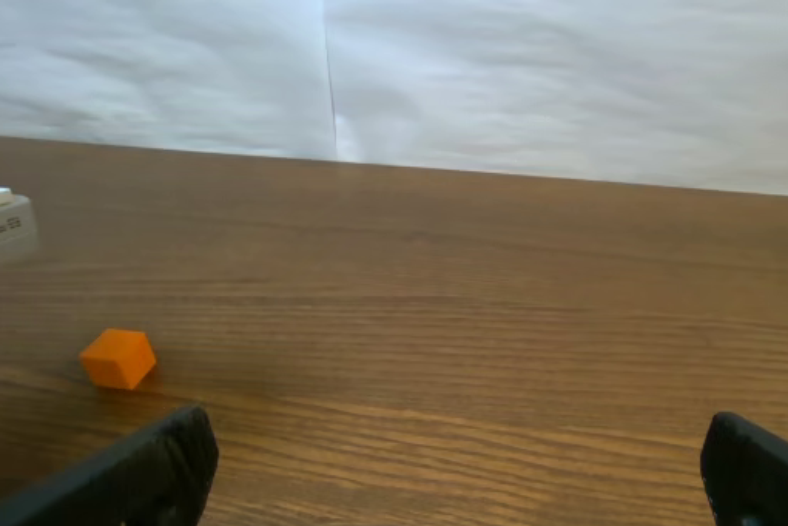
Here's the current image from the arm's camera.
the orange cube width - 43 millimeters.
